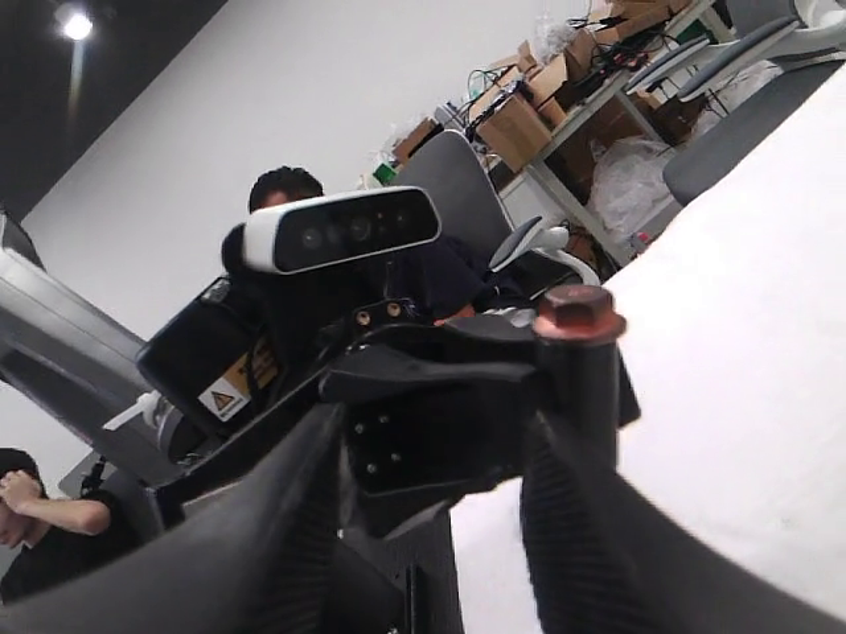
Based on the photo, is the box at 516,132 narrow enough to grip with fingers that open to 27 centimeters?
1) No 2) Yes
2) Yes

What vertical direction in the picture is the copper bolt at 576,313 from the box at 516,132, up or down?
1) up 2) down
2) down

Seen from the camera, does the copper bolt have to move closer or farther to get over to the box at 516,132?
1) closer 2) farther
2) farther

